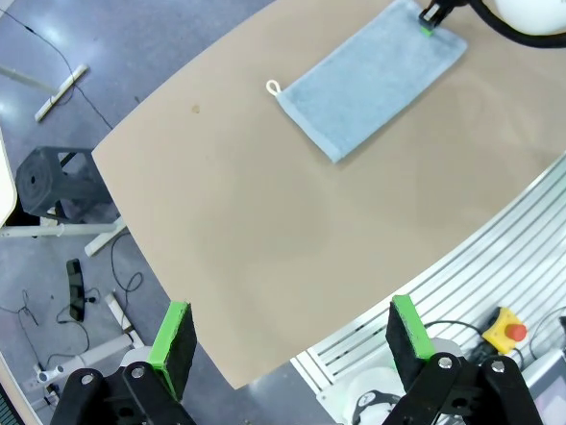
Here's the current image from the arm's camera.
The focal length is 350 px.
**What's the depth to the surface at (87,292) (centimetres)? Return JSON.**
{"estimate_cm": 171.4}

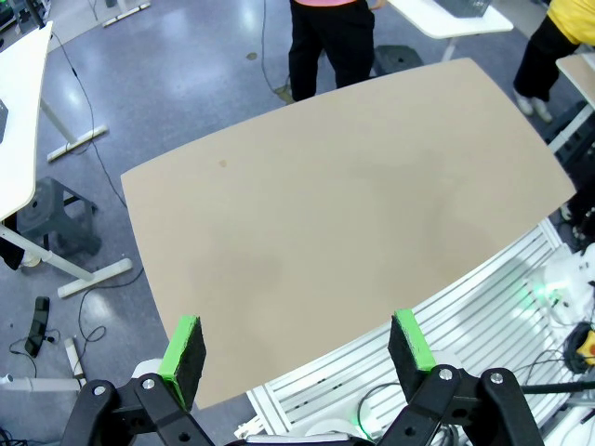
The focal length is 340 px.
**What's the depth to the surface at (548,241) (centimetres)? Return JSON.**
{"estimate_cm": 87.6}

